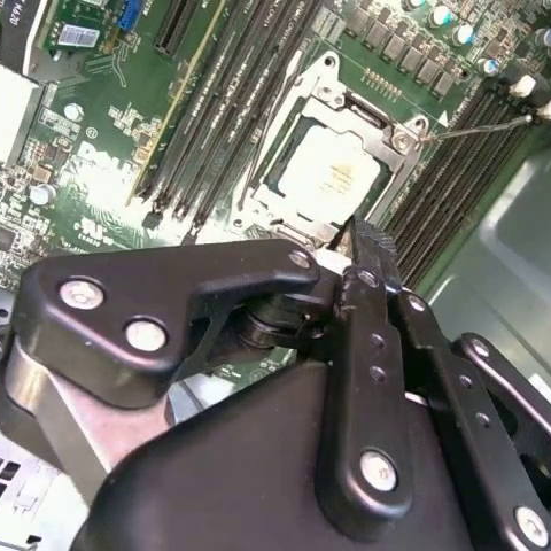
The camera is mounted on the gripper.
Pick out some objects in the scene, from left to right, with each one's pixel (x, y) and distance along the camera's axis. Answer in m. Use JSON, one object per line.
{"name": "cylindrical capacitor", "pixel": [43, 194], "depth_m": 0.227}
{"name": "black RAM slot", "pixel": [161, 177], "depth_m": 0.231}
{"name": "black RAM slot", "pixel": [222, 168], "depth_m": 0.234}
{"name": "black RAM slot", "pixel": [266, 28], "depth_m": 0.211}
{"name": "cylindrical capacitor", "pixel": [464, 36], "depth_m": 0.217}
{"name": "cylindrical capacitor", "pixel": [487, 67], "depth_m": 0.225}

